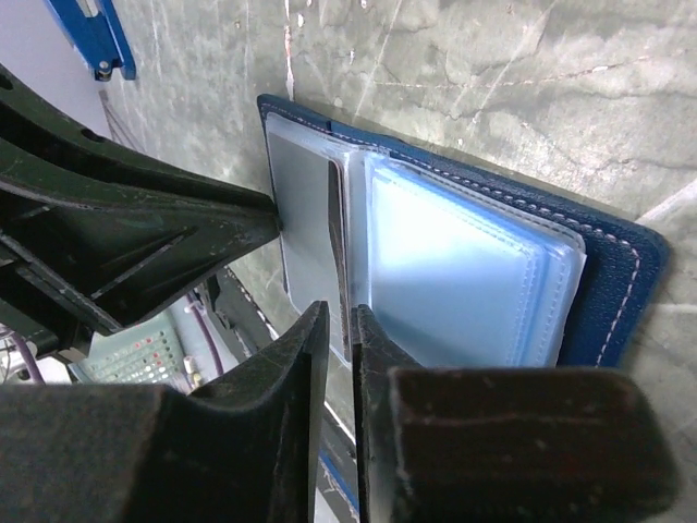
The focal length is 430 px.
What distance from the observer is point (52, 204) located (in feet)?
0.447

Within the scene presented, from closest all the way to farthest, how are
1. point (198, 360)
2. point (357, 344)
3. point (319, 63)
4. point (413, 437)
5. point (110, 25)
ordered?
point (413, 437)
point (357, 344)
point (319, 63)
point (110, 25)
point (198, 360)

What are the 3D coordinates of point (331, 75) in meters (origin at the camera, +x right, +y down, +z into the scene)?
(-0.008, -0.060, 0.140)

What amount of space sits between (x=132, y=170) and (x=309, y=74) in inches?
3.52

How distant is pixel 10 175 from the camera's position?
13.2cm

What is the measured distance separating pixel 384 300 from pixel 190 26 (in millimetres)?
193

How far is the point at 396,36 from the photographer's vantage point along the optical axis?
111mm

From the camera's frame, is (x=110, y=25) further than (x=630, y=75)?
Yes

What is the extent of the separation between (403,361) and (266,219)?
0.110m

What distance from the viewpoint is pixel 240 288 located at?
0.326m

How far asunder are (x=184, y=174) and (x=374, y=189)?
108mm

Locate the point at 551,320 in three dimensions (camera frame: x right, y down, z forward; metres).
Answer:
(0.041, 0.013, 0.089)

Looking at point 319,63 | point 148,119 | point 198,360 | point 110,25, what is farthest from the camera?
point 198,360

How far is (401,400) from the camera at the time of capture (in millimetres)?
35

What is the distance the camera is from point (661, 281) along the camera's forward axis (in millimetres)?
78

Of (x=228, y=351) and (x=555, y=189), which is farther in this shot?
(x=228, y=351)

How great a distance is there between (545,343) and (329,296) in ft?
0.312

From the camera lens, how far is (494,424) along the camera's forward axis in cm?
3.4

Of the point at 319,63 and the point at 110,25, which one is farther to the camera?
the point at 110,25

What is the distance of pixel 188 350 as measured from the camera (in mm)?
767

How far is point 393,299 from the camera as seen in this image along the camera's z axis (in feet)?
0.443

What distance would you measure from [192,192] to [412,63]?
0.123 metres

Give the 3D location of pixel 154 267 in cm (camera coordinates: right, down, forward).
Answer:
(-8.1, 0.4, 17.1)
